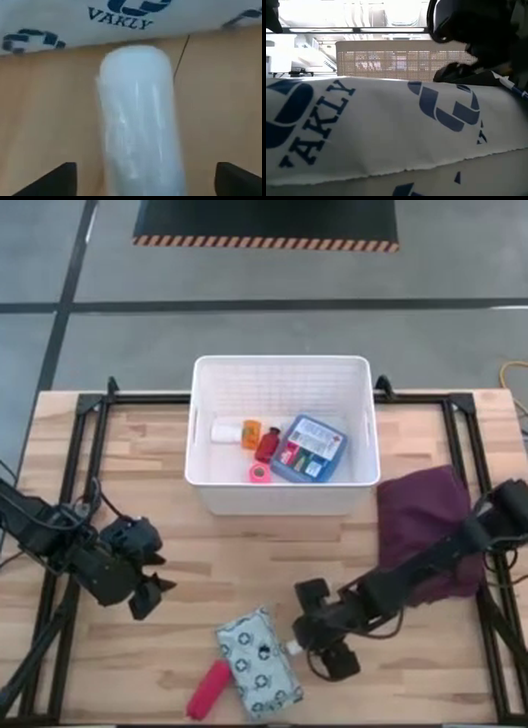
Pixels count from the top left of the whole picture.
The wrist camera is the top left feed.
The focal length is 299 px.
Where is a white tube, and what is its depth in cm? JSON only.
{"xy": [142, 147], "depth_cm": 10.8}
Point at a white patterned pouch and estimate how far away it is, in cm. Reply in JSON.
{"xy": [108, 0], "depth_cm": 9.2}
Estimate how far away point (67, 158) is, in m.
0.127
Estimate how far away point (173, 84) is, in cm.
12.6
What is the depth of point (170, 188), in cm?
11.0
